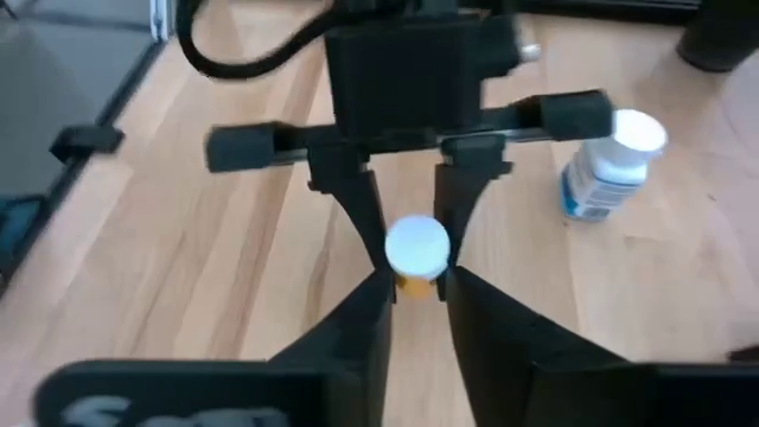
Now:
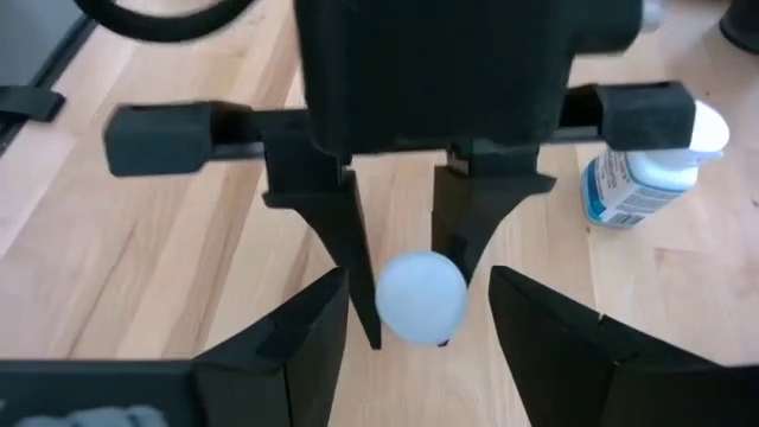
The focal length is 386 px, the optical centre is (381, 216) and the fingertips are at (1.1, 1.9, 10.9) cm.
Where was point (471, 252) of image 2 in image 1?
[458, 219]
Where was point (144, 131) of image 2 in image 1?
[231, 142]
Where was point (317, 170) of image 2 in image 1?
[344, 163]
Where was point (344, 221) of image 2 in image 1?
[365, 200]
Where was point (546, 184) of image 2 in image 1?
[507, 167]
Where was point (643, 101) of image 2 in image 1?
[572, 104]
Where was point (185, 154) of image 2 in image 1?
[258, 156]
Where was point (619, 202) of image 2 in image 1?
[587, 197]
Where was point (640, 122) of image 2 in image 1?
[572, 120]
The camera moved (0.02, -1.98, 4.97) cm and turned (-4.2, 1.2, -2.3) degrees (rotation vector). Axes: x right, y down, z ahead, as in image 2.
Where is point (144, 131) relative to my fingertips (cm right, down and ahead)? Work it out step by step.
Same point in image 1: (231, 142)
Lens distortion: small
With the camera's turn undone = (231, 142) rotated by (4.2, -1.2, 2.3) degrees = (223, 105)
Disparity in x = 223 - 144 = 79 px
Pixels from centre = 223 - 381 = -158 px
Depth = (focal length * move right - pixels from centre * move ahead) / disparity = (386 * 0.02 - (-158) * 4.97) / 79 = (7.72 - (-785.26)) / 79 = 792.98 / 79 = 10.0 cm
Right of the camera = (x - centre x) * depth / focal length = (144 - 381) * 10.0 / 386 = -6.1 cm
Down from the camera = (y - centre y) * depth / focal length = (131 - 216) * 10.0 / 386 = -2.2 cm
Offset = (right, down, depth) - fingertips = (-6.1, -2.2, 10.0) - (1.1, 1.9, 10.9) = (-7.2, -4.1, -0.9) cm
Is that point where the fingertips would close? no
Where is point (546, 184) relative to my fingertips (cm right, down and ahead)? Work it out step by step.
Same point in image 1: (507, 167)
Lens distortion: small
With the camera's turn undone = (507, 167) rotated by (4.2, -1.2, 2.3) degrees = (502, 143)
Disparity in x = 502 - 546 = -44 px
Pixels from centre = 502 - 381 = 121 px
Depth = (focal length * move right - pixels from centre * move ahead) / disparity = (386 * 0.02 - 121 * 4.97) / (-44) = (7.72 - 601.37) / (-44) = -593.65 / (-44) = 13.5 cm
Right of the camera = (x - centre x) * depth / focal length = (546 - 381) * 13.5 / 386 = 5.8 cm
Down from the camera = (y - centre y) * depth / focal length = (184 - 216) * 13.5 / 386 = -1.1 cm
Offset = (right, down, depth) - fingertips = (5.8, -1.1, 13.5) - (1.1, 1.9, 10.9) = (4.7, -3.0, 2.6) cm
Is that point where the fingertips would close? no
